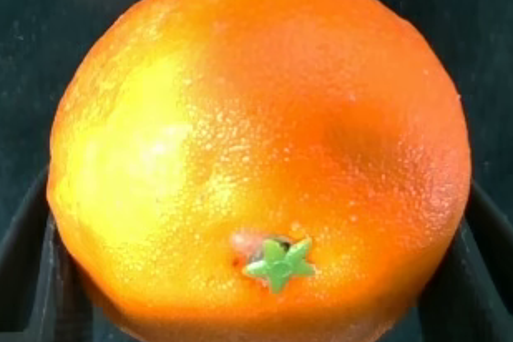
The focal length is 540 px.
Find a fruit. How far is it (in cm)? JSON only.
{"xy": [259, 175], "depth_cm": 7.3}
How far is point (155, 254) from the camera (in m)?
0.079
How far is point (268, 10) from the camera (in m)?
0.077
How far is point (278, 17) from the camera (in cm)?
7.6
